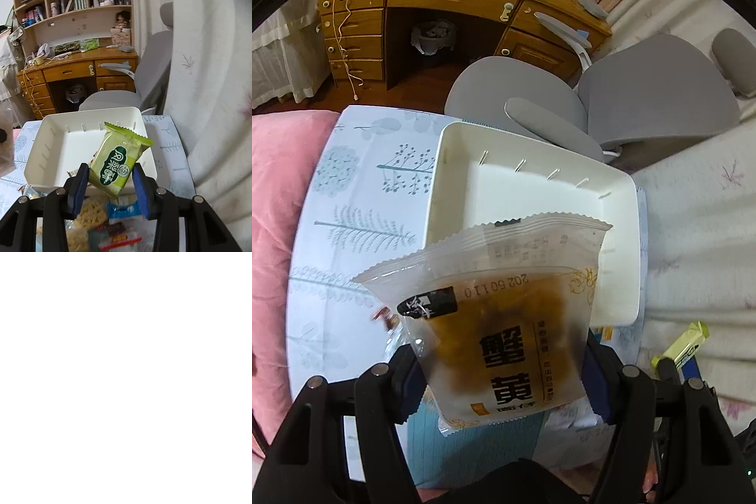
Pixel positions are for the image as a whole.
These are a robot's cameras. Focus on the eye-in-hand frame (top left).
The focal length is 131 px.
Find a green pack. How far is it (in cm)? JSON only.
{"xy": [120, 160], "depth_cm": 11.2}
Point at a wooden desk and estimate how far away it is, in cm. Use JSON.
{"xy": [78, 71], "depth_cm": 99.9}
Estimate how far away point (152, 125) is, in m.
0.46
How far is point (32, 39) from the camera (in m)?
1.07
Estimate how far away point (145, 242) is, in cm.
21.7
